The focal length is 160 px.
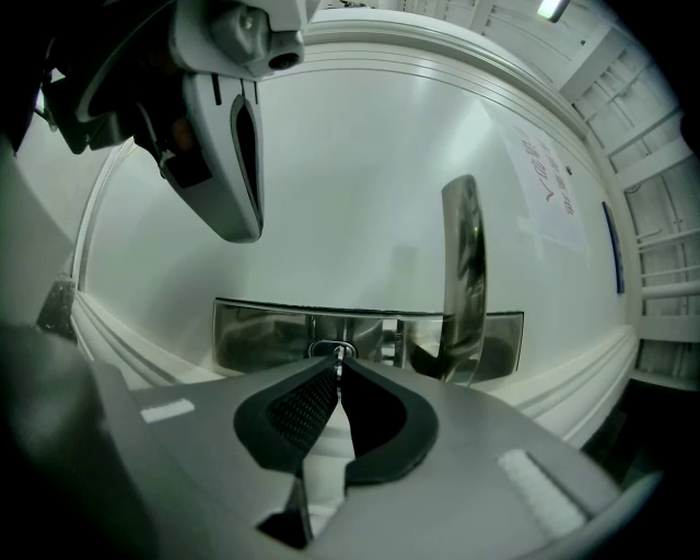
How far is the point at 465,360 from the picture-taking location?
0.070 meters

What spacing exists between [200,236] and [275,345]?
153 mm

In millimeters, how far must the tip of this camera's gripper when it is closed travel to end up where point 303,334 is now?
36

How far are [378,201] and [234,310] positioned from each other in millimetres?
171

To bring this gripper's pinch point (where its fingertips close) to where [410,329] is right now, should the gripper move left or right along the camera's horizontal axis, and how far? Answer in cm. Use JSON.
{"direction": "right", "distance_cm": 5.6}

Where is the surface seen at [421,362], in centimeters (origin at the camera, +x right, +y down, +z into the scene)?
(6.1, 7.2, 12.3)

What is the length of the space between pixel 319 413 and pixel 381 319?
7.8cm

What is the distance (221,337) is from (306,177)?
0.601 feet

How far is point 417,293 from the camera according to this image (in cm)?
13.9

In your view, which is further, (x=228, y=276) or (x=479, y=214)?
(x=228, y=276)

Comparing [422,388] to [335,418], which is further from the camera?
[335,418]

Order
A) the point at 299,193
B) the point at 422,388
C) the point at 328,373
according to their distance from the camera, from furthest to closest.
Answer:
the point at 299,193, the point at 328,373, the point at 422,388

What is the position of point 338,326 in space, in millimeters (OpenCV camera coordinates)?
(-8, 39, 127)

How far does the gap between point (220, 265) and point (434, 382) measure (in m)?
0.201

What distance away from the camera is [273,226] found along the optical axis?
0.491 ft

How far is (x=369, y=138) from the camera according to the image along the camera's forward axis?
16.0 centimetres

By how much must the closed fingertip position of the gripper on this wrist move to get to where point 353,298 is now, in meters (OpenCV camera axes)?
(0.012, -0.035, 0.033)

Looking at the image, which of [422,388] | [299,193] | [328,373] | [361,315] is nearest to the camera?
[422,388]

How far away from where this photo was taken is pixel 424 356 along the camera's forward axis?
0.123 m

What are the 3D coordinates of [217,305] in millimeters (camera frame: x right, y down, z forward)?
(-132, 29, 139)

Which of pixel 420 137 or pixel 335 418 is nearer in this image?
pixel 335 418

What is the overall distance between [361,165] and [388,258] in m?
0.105

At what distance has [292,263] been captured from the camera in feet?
0.474

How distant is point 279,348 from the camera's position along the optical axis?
0.126 m

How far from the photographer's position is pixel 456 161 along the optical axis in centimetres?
15.4

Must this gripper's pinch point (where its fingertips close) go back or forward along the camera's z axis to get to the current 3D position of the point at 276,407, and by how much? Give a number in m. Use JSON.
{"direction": "back", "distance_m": 0.059}

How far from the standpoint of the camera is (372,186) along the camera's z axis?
15.2 cm
